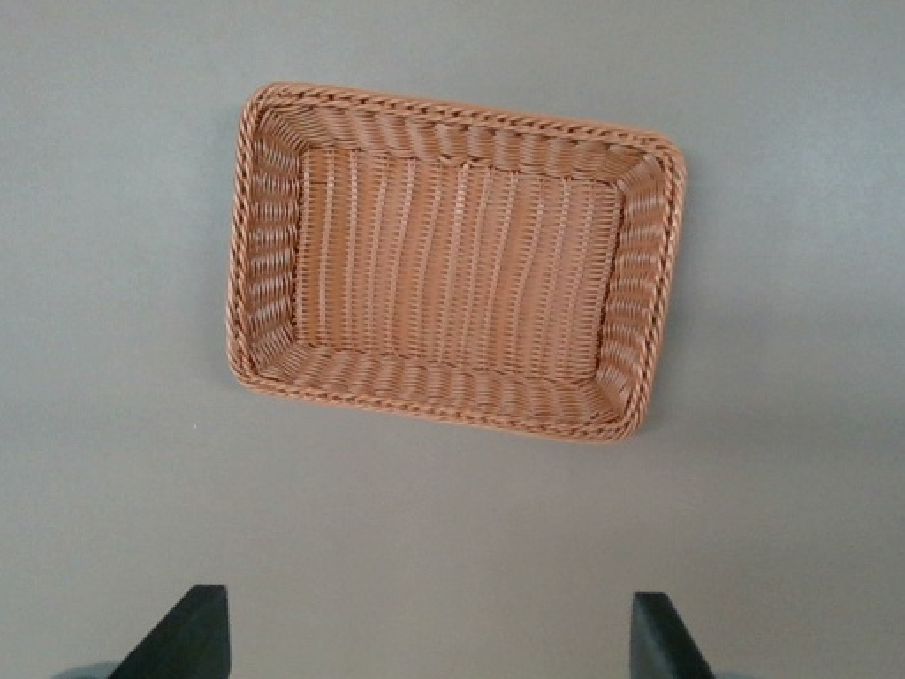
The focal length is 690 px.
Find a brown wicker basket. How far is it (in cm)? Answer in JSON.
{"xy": [446, 260], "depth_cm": 58.9}
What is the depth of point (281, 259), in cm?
58.2
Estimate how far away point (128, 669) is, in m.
0.12
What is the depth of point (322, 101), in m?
0.52
